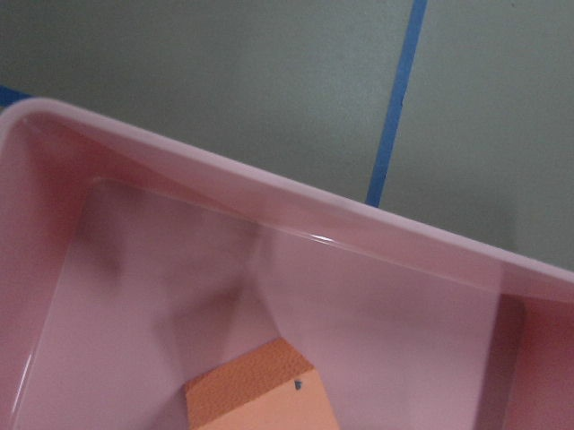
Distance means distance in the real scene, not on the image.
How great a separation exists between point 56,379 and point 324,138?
0.201 metres

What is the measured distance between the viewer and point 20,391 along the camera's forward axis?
0.209 metres

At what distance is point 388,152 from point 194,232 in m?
0.134

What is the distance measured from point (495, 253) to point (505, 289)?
4.62 inches

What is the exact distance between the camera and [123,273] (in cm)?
22.4

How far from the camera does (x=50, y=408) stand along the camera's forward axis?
0.701 feet

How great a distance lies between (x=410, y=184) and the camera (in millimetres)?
275

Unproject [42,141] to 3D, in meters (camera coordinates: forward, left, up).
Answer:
(0.147, 0.087, 0.027)

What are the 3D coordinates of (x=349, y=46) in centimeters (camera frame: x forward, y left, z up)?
(26.6, -4.0, 10.9)

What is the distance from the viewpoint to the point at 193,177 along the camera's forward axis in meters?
0.171

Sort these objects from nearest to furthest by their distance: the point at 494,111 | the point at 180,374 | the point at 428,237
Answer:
the point at 428,237 < the point at 180,374 < the point at 494,111

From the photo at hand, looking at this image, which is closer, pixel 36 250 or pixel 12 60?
pixel 36 250

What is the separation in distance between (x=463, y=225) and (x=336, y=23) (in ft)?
0.517

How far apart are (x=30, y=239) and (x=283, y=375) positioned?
0.407 feet

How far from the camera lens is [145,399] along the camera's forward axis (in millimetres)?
226

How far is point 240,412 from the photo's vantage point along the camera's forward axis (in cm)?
18.1

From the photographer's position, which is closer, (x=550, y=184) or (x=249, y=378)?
(x=249, y=378)

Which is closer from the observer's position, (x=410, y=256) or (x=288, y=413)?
(x=288, y=413)

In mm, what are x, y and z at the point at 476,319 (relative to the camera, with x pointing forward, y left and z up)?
(281, -128, -70)

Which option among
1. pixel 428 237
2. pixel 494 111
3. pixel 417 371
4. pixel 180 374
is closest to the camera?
pixel 428 237

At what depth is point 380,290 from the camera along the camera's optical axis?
26.4 centimetres

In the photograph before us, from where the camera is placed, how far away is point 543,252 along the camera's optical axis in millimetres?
301

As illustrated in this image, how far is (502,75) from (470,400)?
0.227 meters
